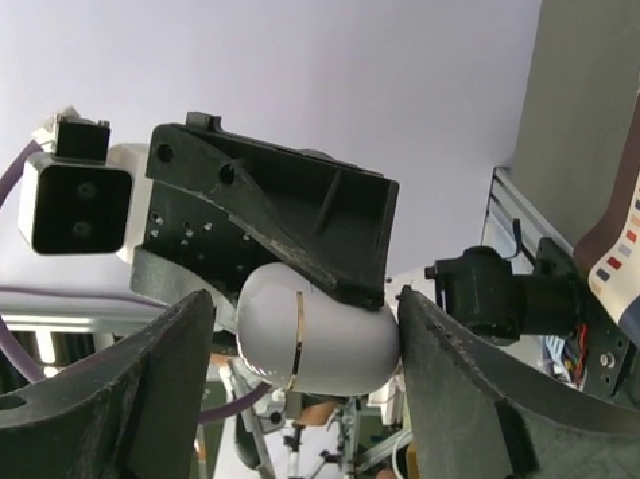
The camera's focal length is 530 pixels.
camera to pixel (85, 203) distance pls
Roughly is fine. I'd estimate 23 centimeters.
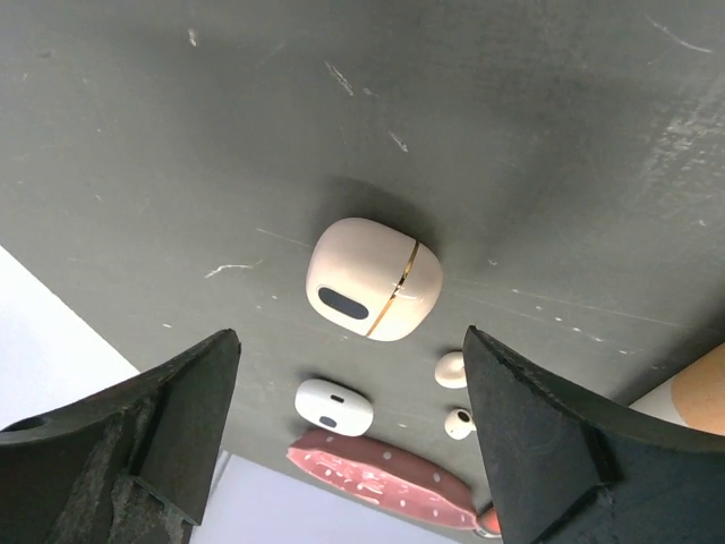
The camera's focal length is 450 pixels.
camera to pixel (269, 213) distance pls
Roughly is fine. I'd estimate 17 centimeters.
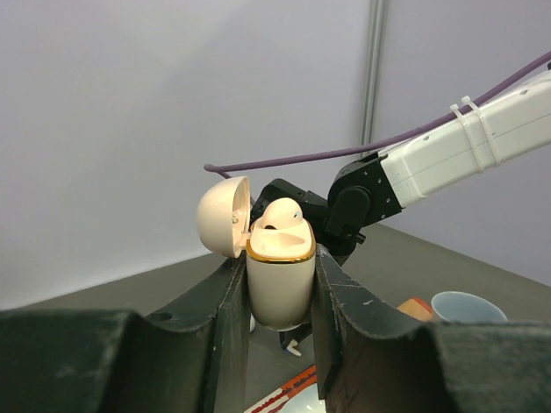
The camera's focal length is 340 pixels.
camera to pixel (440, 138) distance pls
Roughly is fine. I'd estimate 31 centimeters.
